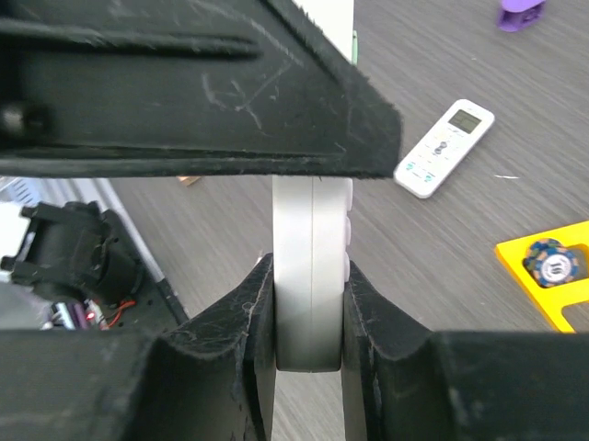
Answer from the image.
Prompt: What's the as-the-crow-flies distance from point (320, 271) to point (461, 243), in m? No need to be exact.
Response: approx 0.35 meters

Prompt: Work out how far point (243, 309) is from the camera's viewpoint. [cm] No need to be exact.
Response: I'd estimate 9 centimeters.

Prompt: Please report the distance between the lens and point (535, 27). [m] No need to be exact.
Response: 0.50 meters, roughly.

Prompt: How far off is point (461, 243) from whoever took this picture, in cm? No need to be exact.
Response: Approximately 41 centimeters.

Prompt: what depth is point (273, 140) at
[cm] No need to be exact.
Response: Roughly 8 centimeters.

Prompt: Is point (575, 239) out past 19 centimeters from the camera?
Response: Yep

